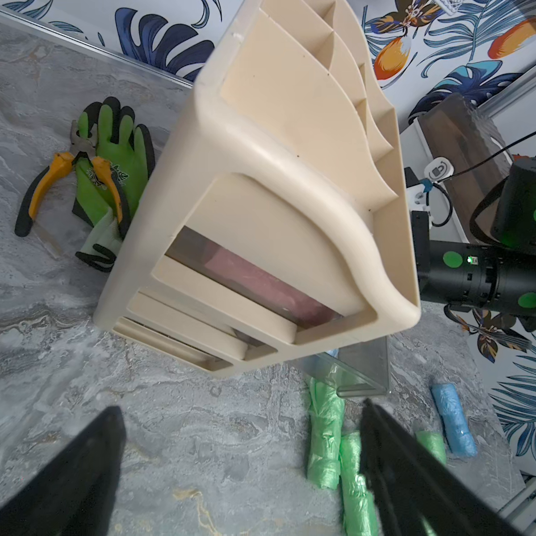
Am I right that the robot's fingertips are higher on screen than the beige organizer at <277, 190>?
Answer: No
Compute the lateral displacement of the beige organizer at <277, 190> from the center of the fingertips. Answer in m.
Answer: Right: 0.012 m
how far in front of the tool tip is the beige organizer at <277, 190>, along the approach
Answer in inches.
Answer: Around 1.9 in
